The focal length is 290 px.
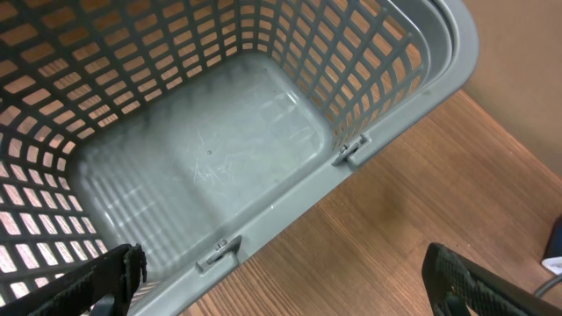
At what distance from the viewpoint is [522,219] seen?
1.595ft

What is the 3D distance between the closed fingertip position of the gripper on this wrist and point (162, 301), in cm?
8.7

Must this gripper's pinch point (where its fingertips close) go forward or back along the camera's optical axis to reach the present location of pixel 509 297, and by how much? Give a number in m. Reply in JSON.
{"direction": "back", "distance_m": 0.034}

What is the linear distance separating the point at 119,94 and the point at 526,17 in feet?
1.97

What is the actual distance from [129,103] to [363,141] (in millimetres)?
356

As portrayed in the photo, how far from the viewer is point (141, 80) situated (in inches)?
15.37

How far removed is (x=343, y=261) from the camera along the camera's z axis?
16.95 inches

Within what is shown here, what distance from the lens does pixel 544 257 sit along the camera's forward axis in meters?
0.46

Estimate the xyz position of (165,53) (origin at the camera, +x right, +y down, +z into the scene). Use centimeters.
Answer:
(-15.6, -14.2, 38.3)

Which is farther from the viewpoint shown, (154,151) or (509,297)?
(154,151)

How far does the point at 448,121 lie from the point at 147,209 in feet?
1.76

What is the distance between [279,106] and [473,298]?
1.367 ft

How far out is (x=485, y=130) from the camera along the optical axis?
0.54m

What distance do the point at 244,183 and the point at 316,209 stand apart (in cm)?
12.1

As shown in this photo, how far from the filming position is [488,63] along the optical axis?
501mm

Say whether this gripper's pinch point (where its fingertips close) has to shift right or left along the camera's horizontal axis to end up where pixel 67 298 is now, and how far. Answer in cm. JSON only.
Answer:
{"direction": "left", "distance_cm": 4.9}

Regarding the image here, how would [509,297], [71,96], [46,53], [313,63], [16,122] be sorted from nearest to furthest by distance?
[509,297], [46,53], [16,122], [71,96], [313,63]

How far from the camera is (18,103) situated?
11.81 inches

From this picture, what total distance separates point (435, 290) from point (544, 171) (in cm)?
61.7

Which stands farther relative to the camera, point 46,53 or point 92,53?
point 92,53

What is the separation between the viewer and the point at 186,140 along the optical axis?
1.419 feet

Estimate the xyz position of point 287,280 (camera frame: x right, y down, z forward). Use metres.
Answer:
(0.009, 0.177, 0.413)

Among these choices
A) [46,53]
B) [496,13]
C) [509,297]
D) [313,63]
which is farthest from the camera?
[496,13]

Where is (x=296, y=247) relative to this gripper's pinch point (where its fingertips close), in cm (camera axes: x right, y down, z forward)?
(2.4, 10.1, 33.4)

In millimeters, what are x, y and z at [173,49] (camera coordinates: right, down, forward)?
(-147, -149, 386)

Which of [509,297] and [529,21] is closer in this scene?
[509,297]

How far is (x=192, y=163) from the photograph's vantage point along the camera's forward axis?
425mm
